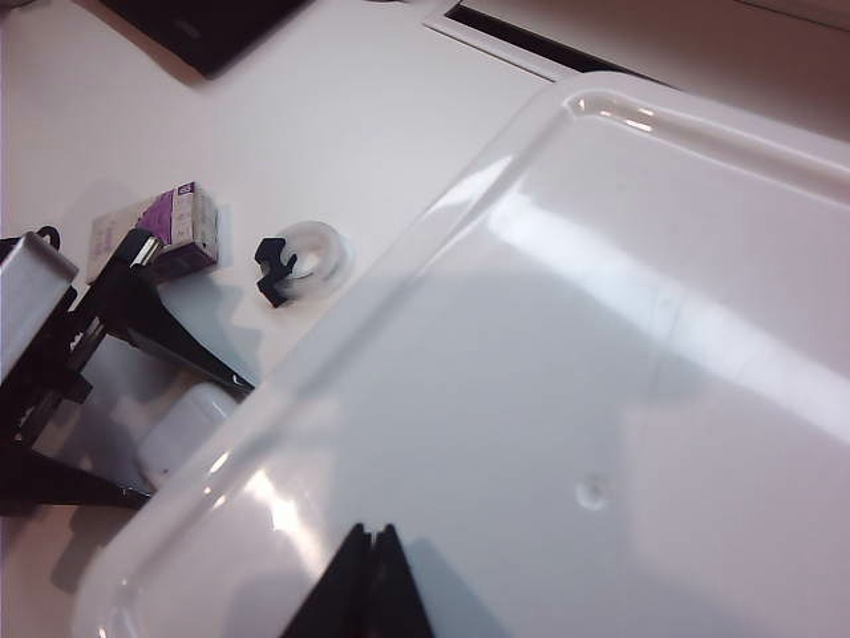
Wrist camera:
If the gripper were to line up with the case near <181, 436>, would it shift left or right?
I'd say left.
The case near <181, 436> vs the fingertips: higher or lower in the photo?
In the photo, the case near <181, 436> appears higher than the fingertips.
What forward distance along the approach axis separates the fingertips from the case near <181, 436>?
Close to 6.5 in.
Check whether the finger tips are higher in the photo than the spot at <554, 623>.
Yes.
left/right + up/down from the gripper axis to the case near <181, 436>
It's 4.8 in left and 5.1 in down.
